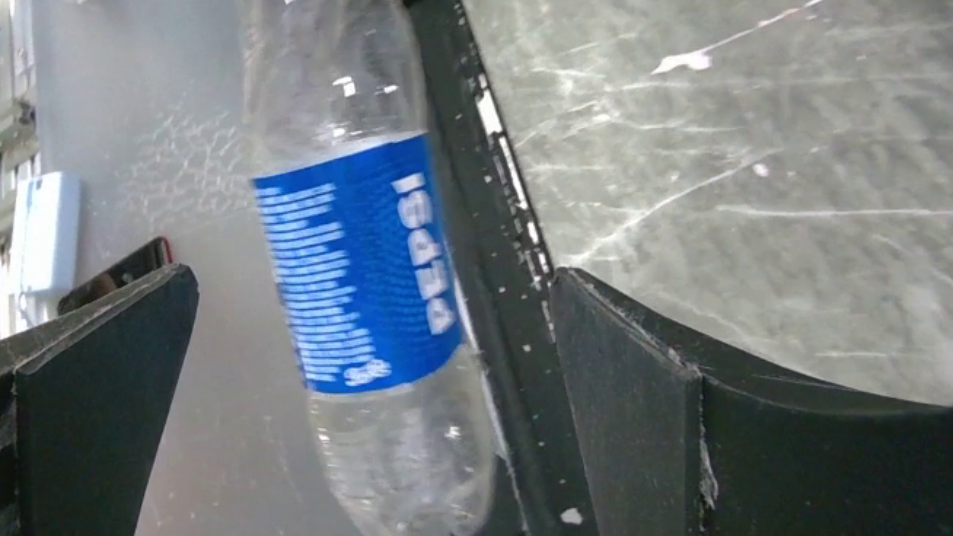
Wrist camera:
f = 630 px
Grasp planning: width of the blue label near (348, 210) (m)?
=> roughly 0.057 m
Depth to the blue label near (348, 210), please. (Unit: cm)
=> About 19.2 cm.
